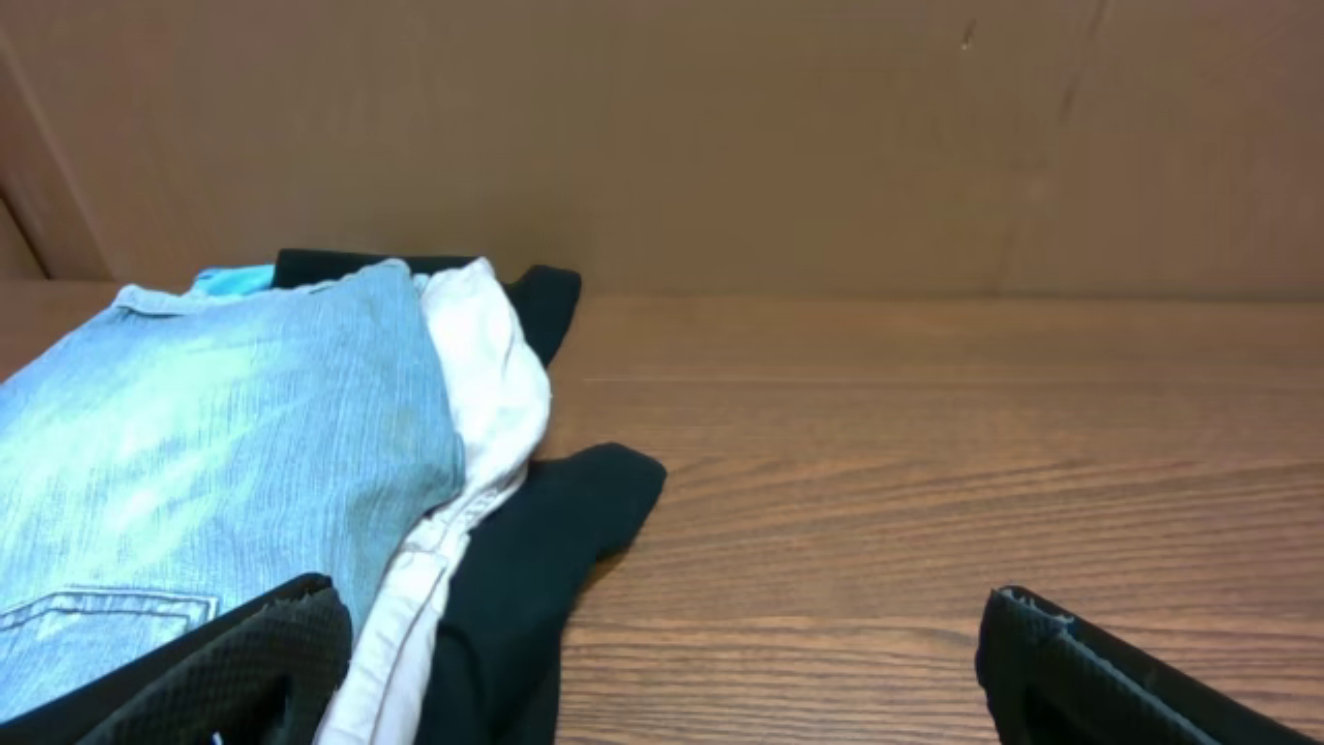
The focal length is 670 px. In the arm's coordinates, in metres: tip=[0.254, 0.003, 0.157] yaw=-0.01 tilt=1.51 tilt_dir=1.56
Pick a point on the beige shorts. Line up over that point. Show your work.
Beige shorts: pixel (487, 383)
Where the gripper would land: below the picture
Gap right in the picture ~ -0.094 m
Gap up in the picture ~ 0.252 m
Picture right, in the arm's axes = (cos(yaw), sin(yaw)) = (cos(-0.01), sin(-0.01)) = (1.000, -0.010)
Picture up, in the arm's axes = (-sin(yaw), cos(yaw)) = (0.010, 1.000)
Move = gap right * picture right + gap up * picture up = -0.094 * (1.000, -0.010) + 0.252 * (0.010, 1.000) = (-0.091, 0.253) m
Target = tip + move = (0.254, 0.003) + (-0.091, 0.253) = (0.163, 0.256) m
Distance to move = sqrt((-0.091)**2 + 0.253**2) = 0.269 m
Lined up before moving (within 0.02 m)? 0.269 >= 0.02, so no
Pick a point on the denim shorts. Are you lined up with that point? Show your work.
Denim shorts: pixel (187, 456)
Where the gripper would land: below the picture
Gap right in the picture ~ -0.195 m
Gap up in the picture ~ 0.157 m
Picture right, in the arm's axes = (cos(yaw), sin(yaw)) = (cos(-0.01), sin(-0.01)) = (1.000, -0.010)
Picture up, in the arm's axes = (-sin(yaw), cos(yaw)) = (0.010, 1.000)
Move = gap right * picture right + gap up * picture up = -0.195 * (1.000, -0.010) + 0.157 * (0.010, 1.000) = (-0.193, 0.159) m
Target = tip + move = (0.254, 0.003) + (-0.193, 0.159) = (0.061, 0.162) m
Distance to move = sqrt((-0.193)**2 + 0.159**2) = 0.250 m
Lined up (within 0.02 m)? 0.250 >= 0.02, so no
